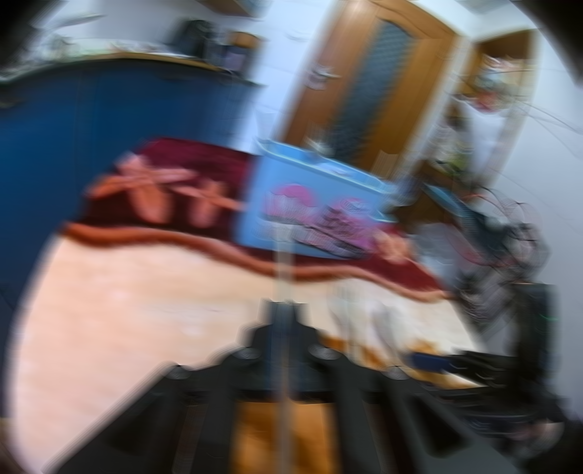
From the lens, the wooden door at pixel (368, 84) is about 106.8 cm away.
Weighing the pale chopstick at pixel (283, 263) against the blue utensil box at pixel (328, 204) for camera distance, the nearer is the pale chopstick.
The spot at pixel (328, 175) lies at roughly 20.6 cm from the camera.
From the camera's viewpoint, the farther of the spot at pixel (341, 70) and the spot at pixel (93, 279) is the spot at pixel (341, 70).
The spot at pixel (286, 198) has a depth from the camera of 21.6 cm.
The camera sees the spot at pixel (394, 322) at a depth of 22.4 cm.
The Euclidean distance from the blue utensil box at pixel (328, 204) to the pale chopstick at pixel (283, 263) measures 10.5 cm.
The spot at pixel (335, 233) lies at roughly 26.0 cm from the camera.
